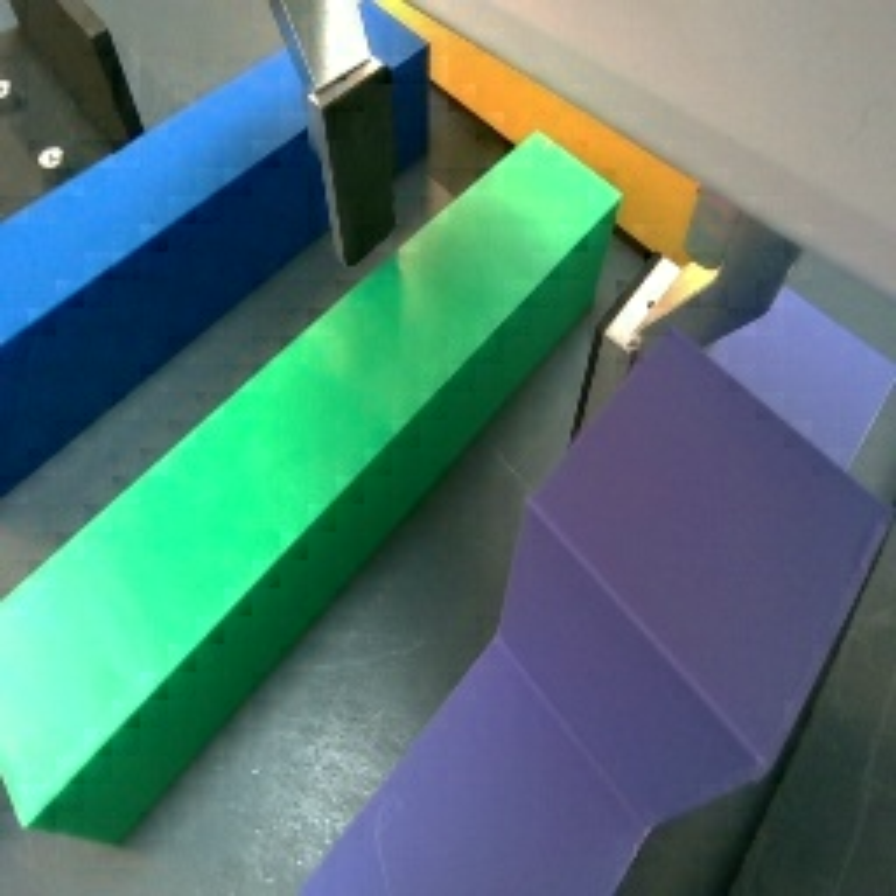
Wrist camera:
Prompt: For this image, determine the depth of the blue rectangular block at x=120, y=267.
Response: 6 inches

